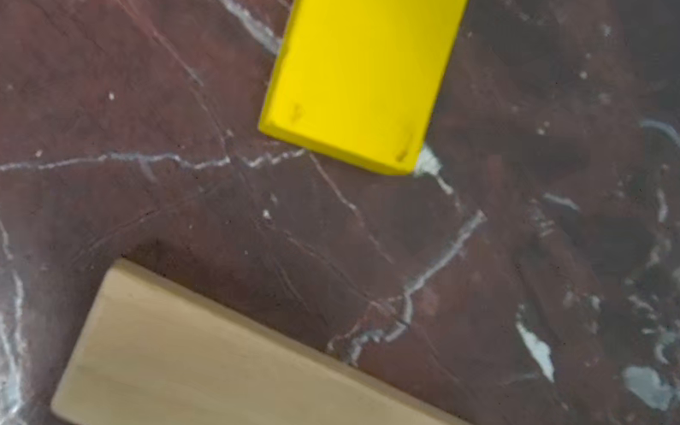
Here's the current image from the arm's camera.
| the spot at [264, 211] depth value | 0.123 meters |
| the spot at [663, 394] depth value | 0.152 meters |
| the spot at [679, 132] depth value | 0.148 meters |
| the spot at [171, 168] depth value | 0.117 meters |
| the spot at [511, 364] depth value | 0.141 meters |
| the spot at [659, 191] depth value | 0.148 meters |
